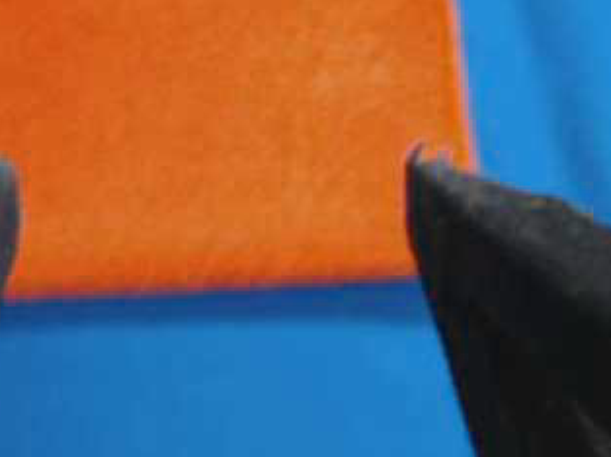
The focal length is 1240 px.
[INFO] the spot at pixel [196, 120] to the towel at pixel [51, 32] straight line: 5.3 centimeters.
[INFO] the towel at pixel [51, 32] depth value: 35.1 centimeters.
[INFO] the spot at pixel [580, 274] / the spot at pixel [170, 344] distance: 22.3 centimeters.
